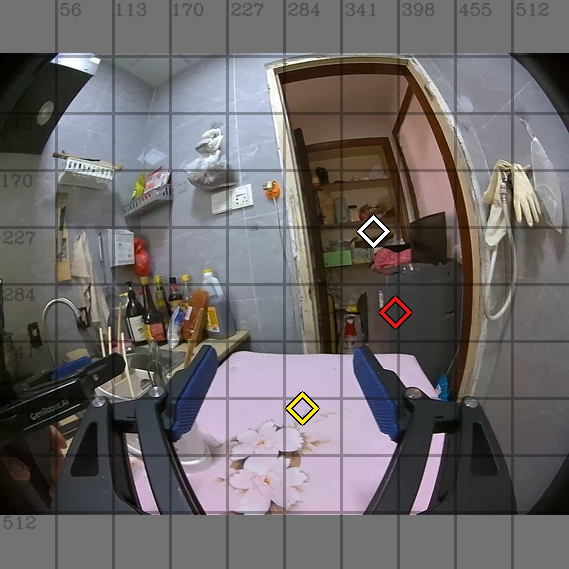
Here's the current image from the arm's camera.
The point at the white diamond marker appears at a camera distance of 183.6cm.
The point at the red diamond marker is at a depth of 100.8cm.
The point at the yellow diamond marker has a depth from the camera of 33.1cm.
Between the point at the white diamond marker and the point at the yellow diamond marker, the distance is 186.3cm.
